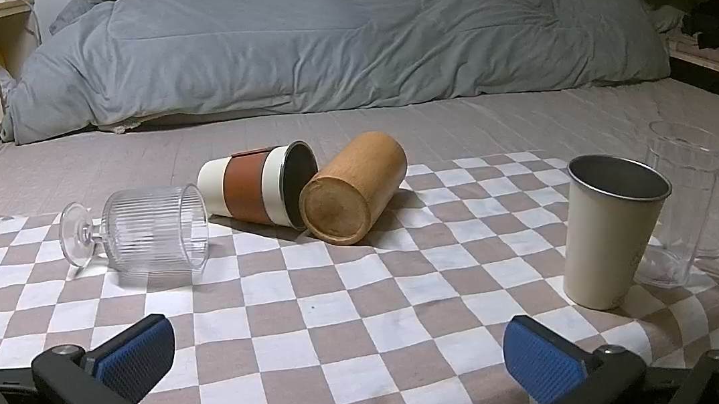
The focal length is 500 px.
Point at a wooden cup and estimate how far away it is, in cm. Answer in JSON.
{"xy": [351, 186], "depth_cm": 41.6}
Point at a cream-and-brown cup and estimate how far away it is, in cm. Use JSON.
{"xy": [257, 182], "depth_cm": 44.1}
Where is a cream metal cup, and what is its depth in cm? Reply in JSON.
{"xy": [612, 239], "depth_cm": 31.3}
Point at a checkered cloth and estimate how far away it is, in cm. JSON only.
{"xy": [341, 316], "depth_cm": 35.5}
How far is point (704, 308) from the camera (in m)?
0.34
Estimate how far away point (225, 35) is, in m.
1.05
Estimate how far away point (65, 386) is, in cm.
8.1
